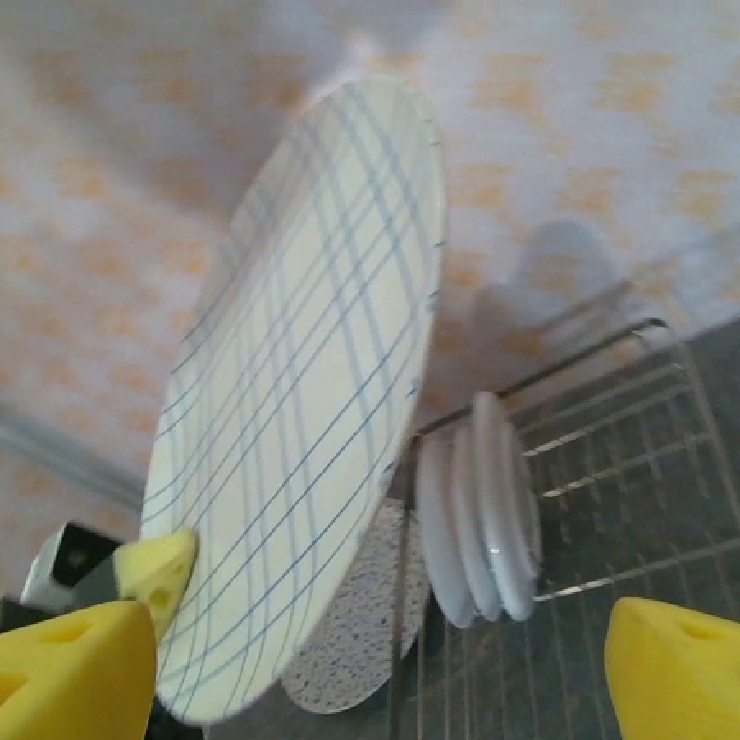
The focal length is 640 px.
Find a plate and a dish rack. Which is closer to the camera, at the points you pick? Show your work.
Plate: at (299, 411), depth ≈ 22.8 cm
Dish rack: at (635, 493), depth ≈ 62.1 cm
Compare the depths: 22.8 < 62.1
Closer: plate
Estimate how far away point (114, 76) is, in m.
0.527
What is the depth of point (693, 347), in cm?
66.8
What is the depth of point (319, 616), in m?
0.173
